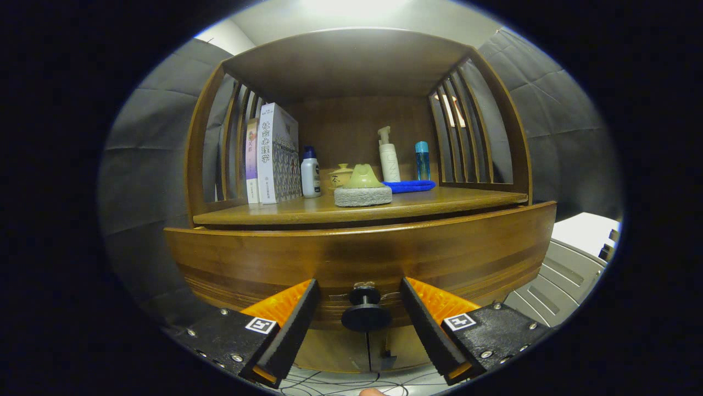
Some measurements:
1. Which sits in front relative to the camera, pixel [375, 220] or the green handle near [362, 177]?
Pretty sure it's pixel [375, 220].
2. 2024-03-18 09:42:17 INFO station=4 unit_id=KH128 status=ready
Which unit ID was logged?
KH128
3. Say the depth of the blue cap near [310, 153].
0.39 m, roughly.
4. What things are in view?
A wooden cabinet with a drawer, books, several bottles, a small lidded pot, a green item, a grey textured block, a blue item and black-and-orange gripper jaws.
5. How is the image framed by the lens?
Round fisheye view with dark corners
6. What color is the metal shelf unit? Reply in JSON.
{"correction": "the shelf unit is wooden, not metal", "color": "brown"}
